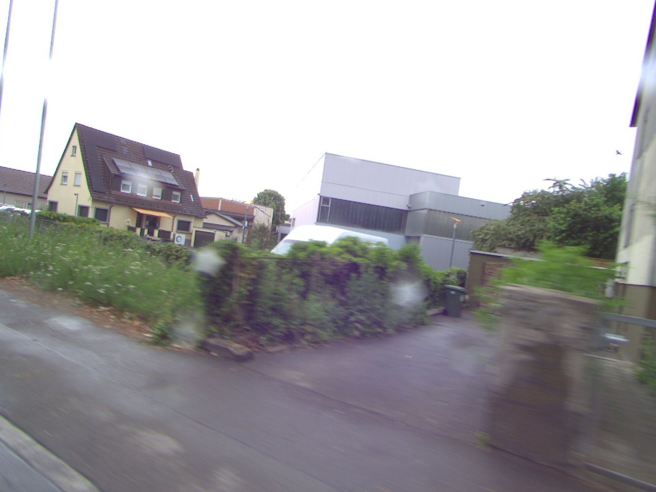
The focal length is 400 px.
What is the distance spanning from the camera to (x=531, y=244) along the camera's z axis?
24.8 metres

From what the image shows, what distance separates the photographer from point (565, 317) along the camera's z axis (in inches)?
124

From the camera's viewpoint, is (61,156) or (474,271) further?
(61,156)

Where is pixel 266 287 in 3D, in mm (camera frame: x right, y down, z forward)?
(-912, 596, 5987)

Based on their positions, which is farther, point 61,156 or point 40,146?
point 61,156

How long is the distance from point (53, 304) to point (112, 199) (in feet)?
124

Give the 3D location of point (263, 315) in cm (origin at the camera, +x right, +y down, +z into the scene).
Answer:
(-94, 97, 587)

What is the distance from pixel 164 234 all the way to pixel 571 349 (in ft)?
146

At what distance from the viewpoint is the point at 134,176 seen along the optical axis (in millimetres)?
42761

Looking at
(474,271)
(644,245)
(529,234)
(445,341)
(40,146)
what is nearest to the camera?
(445,341)

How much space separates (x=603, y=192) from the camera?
1008 inches

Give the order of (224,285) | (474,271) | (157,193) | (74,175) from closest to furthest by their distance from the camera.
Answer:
(224,285)
(474,271)
(74,175)
(157,193)

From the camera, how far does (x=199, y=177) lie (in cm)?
5402

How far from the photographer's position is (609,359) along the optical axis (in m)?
3.02

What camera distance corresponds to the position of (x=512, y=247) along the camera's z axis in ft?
71.8

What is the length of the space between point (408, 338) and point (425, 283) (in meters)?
4.22

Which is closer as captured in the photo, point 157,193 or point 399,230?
point 157,193

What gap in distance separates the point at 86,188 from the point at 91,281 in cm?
3797

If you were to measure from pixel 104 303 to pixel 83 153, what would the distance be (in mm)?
40219

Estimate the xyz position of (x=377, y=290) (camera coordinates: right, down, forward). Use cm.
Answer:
(104, 88, 833)

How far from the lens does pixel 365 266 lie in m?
8.11

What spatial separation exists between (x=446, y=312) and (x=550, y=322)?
1151 cm

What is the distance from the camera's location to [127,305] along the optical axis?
643cm
